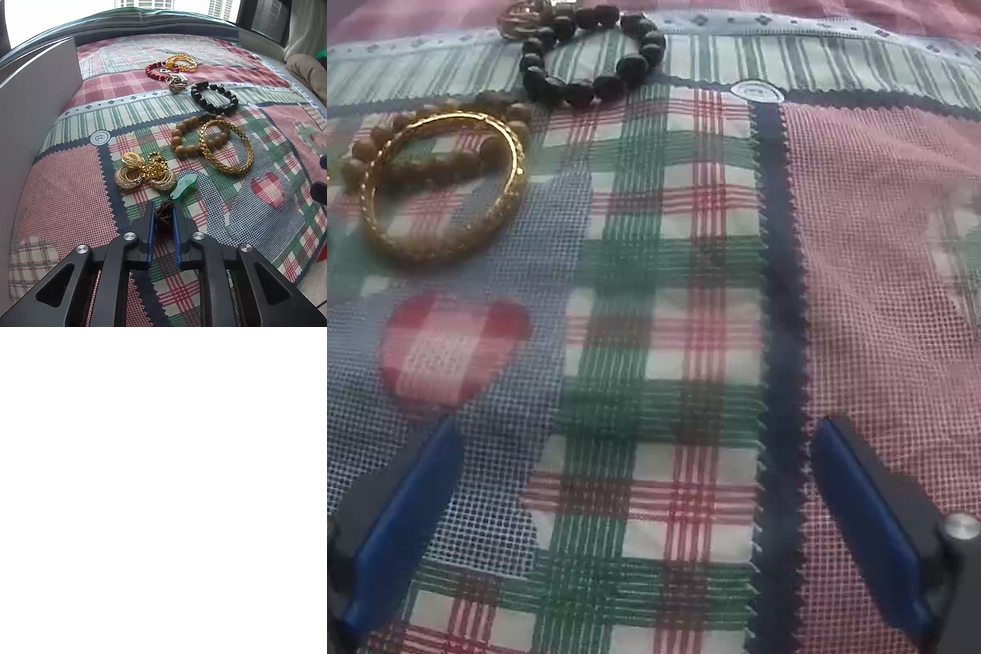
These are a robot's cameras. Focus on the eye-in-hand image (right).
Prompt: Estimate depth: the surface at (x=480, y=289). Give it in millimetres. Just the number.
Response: 164

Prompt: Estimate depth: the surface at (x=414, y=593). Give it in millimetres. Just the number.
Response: 115

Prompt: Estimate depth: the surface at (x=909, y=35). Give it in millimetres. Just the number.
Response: 237

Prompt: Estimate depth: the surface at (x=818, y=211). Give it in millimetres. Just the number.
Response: 174

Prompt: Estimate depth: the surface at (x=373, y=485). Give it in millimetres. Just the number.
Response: 81

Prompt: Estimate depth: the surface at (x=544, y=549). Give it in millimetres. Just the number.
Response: 124

